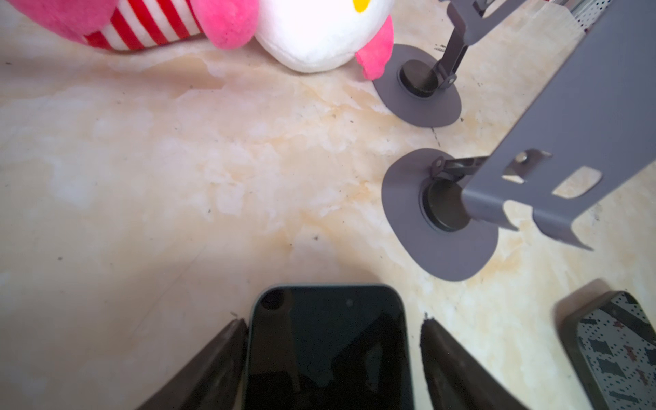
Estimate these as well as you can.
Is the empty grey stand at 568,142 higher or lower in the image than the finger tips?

The empty grey stand at 568,142 is higher in the image.

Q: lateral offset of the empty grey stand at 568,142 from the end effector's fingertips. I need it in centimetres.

From here, 9 centimetres right.

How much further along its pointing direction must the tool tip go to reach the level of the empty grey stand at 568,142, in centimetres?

Approximately 2 centimetres.

